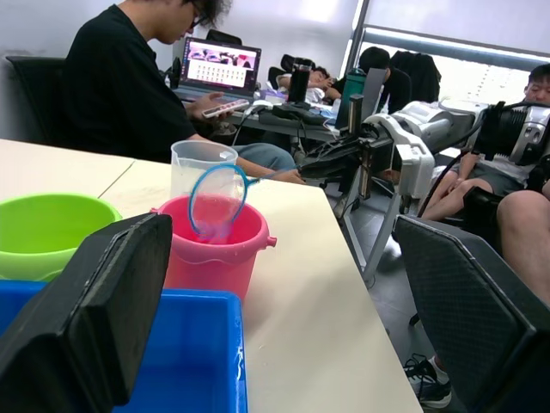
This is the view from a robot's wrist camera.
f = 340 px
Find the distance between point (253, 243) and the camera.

0.317 m.

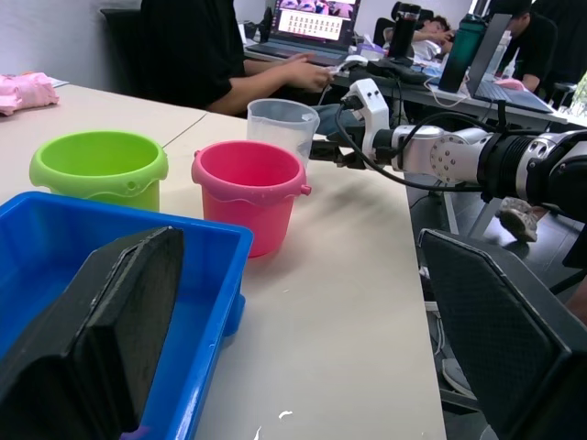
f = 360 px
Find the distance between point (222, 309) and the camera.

0.226 m.

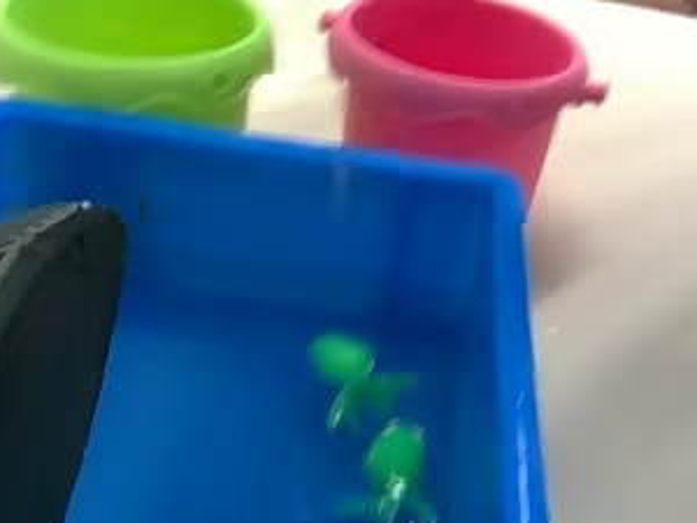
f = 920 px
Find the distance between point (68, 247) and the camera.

0.083 m.

